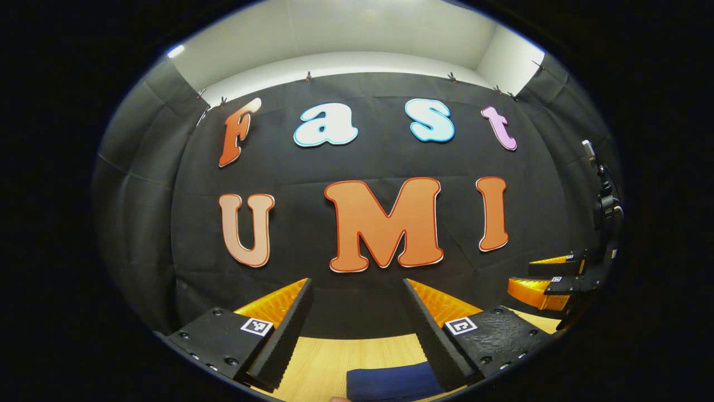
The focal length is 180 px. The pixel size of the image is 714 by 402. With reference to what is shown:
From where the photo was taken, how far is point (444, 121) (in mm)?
594

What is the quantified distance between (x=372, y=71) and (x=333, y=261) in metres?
1.056

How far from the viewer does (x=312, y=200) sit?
1.897ft

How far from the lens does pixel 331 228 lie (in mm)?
565

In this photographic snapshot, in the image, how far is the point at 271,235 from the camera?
0.566m

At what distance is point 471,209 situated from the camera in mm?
546

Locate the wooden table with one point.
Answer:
(329, 363)

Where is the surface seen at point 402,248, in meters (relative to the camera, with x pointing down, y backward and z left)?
(0.157, -0.533, -0.144)

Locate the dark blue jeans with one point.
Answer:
(390, 382)

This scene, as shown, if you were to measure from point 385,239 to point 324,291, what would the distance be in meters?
0.294

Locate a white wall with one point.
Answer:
(357, 62)

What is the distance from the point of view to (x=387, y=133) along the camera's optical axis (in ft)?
1.951

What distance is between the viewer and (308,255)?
554 millimetres

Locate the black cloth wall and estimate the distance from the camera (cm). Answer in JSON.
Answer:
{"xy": [357, 167], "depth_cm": 58.5}

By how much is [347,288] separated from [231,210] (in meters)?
0.554

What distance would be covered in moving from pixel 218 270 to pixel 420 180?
90.8cm

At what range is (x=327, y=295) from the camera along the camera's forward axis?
1.775 feet

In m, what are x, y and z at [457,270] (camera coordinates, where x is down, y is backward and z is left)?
(0.270, -0.528, -0.364)
